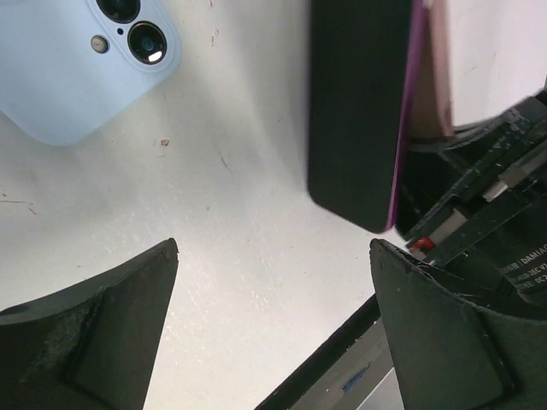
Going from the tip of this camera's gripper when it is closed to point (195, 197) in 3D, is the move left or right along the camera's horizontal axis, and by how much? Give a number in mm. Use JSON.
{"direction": "left", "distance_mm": 44}

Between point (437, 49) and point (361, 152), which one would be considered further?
point (361, 152)

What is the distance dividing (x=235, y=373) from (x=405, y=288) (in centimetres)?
20.2

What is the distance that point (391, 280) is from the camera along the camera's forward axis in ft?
0.39

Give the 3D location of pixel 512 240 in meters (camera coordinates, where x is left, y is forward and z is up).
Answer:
(-0.109, 0.153, -0.015)

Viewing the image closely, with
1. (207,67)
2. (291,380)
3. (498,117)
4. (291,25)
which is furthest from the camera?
(291,380)

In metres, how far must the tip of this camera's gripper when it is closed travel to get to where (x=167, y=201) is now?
0.07

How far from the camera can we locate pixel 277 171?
220 mm

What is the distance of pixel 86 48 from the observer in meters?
0.13

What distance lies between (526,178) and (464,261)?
34.2 cm

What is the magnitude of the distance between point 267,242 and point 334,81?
114 millimetres

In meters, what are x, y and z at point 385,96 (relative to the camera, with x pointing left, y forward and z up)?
(-0.055, 0.168, 0.056)

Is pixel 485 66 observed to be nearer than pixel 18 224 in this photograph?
No

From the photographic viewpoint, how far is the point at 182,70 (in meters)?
0.16

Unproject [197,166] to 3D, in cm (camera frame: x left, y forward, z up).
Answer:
(4.4, 18.5, 2.2)

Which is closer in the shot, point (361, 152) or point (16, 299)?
point (16, 299)

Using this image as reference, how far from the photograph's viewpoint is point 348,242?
296 millimetres

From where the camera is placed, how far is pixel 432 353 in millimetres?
89

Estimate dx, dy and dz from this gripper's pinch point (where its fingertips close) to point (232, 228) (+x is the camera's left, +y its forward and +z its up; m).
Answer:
(0.027, 0.064, 0.004)

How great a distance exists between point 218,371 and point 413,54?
0.795 ft

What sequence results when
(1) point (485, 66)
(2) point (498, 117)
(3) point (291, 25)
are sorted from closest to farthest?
(2) point (498, 117)
(3) point (291, 25)
(1) point (485, 66)

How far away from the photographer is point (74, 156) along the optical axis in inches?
5.78

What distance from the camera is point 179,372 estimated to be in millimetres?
226

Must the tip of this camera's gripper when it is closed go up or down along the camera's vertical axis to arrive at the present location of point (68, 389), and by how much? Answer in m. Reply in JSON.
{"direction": "down", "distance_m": 0.023}

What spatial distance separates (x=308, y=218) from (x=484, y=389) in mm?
188

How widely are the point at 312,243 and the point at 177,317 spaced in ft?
0.38

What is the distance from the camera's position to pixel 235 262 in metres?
0.22
